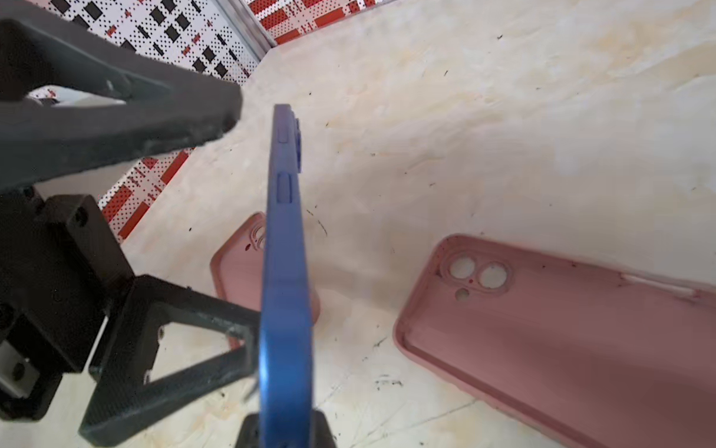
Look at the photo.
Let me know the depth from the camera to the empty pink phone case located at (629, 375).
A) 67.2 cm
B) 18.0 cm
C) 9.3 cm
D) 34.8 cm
B
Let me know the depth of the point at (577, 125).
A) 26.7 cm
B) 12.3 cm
A
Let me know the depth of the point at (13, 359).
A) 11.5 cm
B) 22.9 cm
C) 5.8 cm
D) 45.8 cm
A
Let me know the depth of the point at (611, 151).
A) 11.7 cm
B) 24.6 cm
B
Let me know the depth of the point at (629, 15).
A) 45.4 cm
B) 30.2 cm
B
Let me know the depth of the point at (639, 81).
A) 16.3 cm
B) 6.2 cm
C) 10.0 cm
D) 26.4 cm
D
